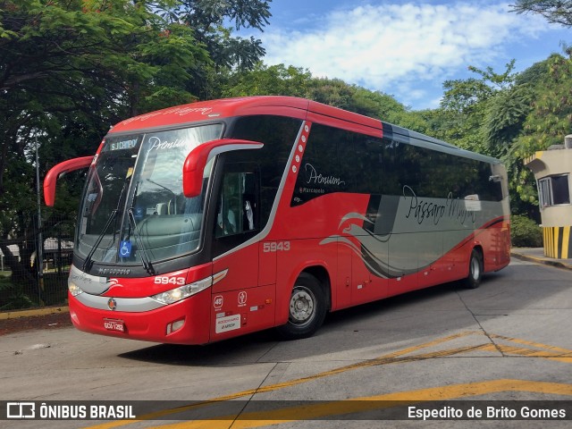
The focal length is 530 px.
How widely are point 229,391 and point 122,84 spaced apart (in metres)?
10.3

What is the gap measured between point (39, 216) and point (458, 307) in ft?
31.6

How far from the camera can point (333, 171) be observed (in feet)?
28.6

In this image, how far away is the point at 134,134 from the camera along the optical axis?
295 inches

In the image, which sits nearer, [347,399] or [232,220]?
[347,399]

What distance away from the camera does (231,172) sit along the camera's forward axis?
6.88m

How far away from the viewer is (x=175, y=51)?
1252cm

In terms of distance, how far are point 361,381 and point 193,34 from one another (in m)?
15.6

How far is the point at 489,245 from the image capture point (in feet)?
48.1

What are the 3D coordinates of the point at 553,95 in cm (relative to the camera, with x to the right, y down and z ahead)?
(1394, -621, 2741)

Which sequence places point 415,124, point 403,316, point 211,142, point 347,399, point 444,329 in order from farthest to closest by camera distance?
point 415,124, point 403,316, point 444,329, point 211,142, point 347,399

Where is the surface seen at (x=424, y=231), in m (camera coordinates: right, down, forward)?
(3.02, 0.38, 11.43)

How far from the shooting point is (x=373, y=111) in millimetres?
48125

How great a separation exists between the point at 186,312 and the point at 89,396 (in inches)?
53.6

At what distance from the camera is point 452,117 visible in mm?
40469

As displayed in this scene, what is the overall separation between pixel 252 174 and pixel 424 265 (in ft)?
18.6

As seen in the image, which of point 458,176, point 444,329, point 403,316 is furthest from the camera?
point 458,176

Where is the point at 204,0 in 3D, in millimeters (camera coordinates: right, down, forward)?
(-2996, -7843, 19281)

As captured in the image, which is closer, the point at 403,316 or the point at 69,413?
the point at 69,413

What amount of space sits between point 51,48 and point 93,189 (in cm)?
602

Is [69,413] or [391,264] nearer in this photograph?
[69,413]

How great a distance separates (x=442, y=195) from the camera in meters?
12.3

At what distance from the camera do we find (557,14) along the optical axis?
977 inches
